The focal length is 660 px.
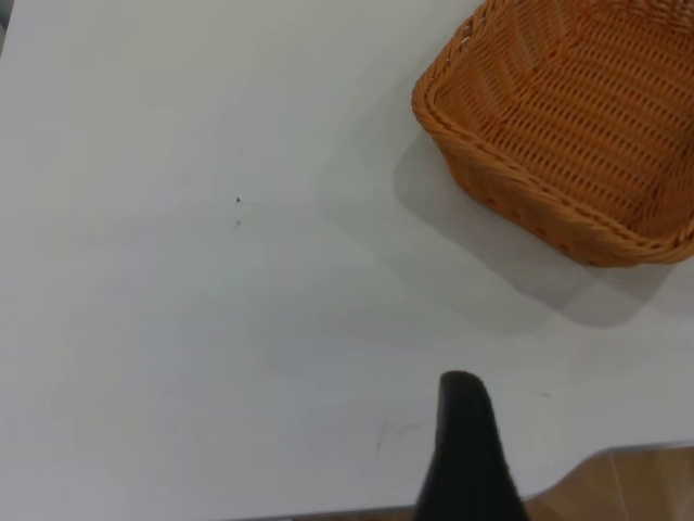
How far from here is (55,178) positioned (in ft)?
1.68

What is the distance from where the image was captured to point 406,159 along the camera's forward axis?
50.9 centimetres

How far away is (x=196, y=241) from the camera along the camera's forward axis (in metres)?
0.48

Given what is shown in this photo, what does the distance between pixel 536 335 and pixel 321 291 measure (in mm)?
147

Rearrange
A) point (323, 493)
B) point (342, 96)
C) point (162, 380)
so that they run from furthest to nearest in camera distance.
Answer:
point (342, 96) → point (162, 380) → point (323, 493)

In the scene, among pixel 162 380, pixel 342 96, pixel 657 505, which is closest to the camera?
pixel 162 380

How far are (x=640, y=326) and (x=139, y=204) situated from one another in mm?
364

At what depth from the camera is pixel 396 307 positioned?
1.483 feet

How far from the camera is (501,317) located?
44.6 centimetres

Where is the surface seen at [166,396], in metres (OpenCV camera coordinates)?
(-0.122, 0.083, 0.431)

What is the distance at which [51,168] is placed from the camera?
516mm

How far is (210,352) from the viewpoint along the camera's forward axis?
443 millimetres

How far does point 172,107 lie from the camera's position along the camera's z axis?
0.54m

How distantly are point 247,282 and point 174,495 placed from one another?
0.14 meters

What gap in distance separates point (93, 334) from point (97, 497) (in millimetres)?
107

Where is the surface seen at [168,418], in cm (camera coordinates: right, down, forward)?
(-11.8, 9.6, 42.5)

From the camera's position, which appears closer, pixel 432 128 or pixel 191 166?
pixel 432 128

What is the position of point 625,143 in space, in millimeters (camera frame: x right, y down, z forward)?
(198, -91, 490)

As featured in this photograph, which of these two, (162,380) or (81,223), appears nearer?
(162,380)

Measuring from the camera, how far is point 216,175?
508 mm

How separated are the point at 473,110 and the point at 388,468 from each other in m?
0.26

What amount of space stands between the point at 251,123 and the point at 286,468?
0.888 ft

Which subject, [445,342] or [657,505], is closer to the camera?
[445,342]
